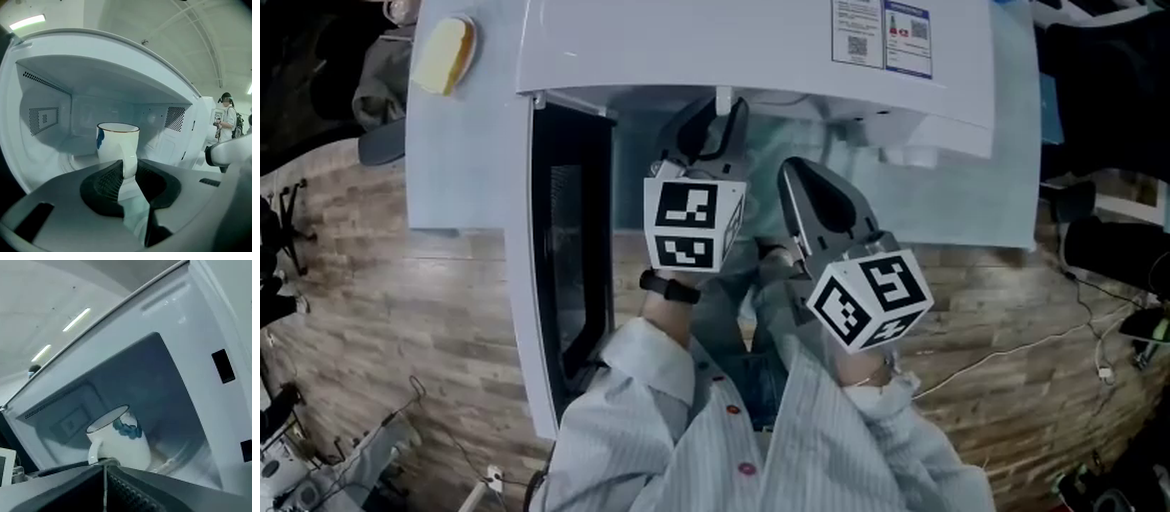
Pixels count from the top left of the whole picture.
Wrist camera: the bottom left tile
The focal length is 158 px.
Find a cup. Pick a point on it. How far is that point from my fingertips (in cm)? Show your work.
Where the fingertips would meet: at (100, 462), depth ≈ 10.7 cm
Cup: at (118, 438), depth ≈ 19.8 cm
Ahead = object depth − fingertip depth = 19.8 − 10.7 = 9.1 cm
Right of the fingertips ≈ 1.7 cm
Down from the fingertips ≈ 1.2 cm
Straight-line distance = √(ahead² + right² + down²) = √(9.1² + 1.7² + 1.2²) = 9.3 cm
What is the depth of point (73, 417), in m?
0.406
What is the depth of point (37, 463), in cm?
27.5
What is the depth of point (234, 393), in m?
0.098
